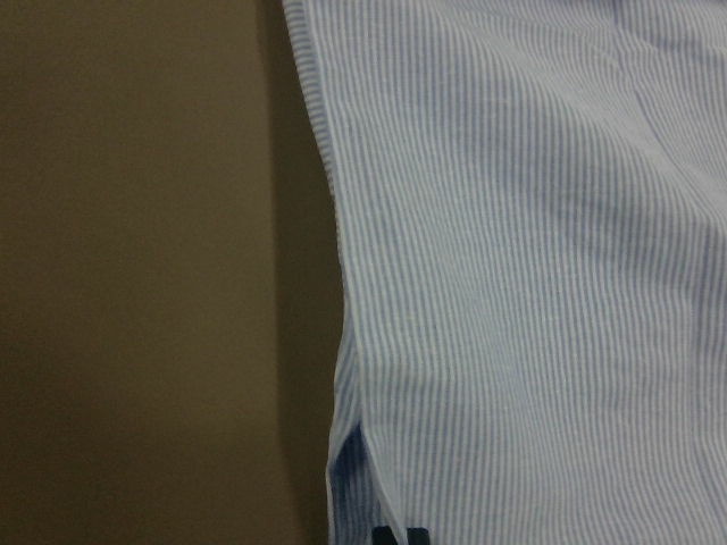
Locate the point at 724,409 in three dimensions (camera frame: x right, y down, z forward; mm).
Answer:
(135, 50, 198)

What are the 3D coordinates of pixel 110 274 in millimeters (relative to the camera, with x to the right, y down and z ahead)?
(-75, 0, 157)

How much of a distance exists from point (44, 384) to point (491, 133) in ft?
0.530

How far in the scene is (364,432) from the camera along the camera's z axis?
0.158 m

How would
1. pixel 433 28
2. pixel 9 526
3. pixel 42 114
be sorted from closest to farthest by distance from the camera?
pixel 9 526
pixel 42 114
pixel 433 28

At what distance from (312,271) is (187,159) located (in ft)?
0.175

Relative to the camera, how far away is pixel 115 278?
0.157 metres

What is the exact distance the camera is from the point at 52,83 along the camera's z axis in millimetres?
162

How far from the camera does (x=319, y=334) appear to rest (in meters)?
0.169

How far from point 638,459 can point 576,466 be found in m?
0.026

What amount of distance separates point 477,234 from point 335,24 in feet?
0.285

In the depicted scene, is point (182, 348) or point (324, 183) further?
point (324, 183)

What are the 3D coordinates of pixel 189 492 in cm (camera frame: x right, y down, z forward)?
(-5.0, 6.2, 15.2)

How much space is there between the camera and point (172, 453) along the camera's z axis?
153mm

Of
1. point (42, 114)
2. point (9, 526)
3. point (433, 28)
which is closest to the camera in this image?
point (9, 526)

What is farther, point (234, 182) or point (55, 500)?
point (234, 182)

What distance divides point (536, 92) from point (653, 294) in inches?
3.37

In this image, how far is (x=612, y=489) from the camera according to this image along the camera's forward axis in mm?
181

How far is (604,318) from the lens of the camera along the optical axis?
0.189 meters

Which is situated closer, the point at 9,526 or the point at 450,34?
the point at 9,526

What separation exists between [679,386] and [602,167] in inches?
3.36

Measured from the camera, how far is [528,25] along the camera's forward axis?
0.203 metres

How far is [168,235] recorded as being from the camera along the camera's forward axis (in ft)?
0.534
